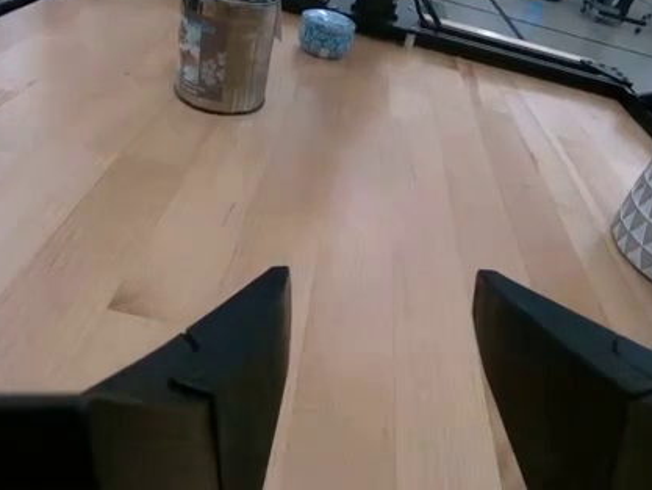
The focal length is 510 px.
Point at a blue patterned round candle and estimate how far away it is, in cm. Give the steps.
Pixel: (327, 30)
Edge pixels: (301, 29), (351, 39)
Apparent size = sqrt((351 - 301)**2 + (39 - 29)**2) = 51 px
Real size ~ 5.7 cm
Depth = focal length * real size / apparent size = 510 * 5.7 / 51 = 57.0 cm
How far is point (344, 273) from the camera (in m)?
0.300
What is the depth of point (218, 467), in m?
0.063
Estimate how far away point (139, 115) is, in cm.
38.7
